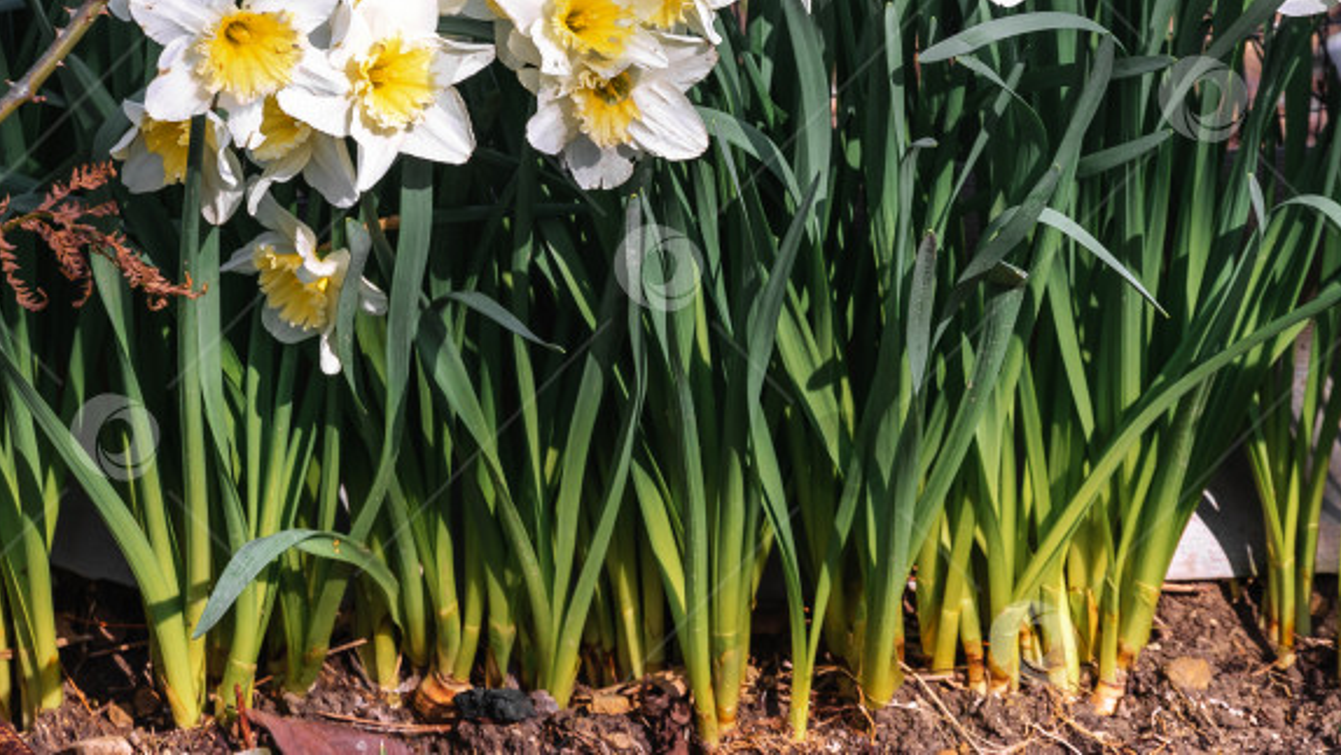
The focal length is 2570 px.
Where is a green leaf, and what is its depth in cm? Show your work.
Pixel: (274, 552)
Edges: (216, 583), (370, 550)
Size in pixels = √((370 − 216)² + (583 − 550)²) = 157 px
Actual size ≈ 6.5 cm
Depth = focal length × actual size ÷ size in pixels = 2570 × 6.5 ÷ 157 = 106.4 cm
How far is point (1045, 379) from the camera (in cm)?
116.1
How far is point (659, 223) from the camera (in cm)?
107.7
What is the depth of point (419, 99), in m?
1.00
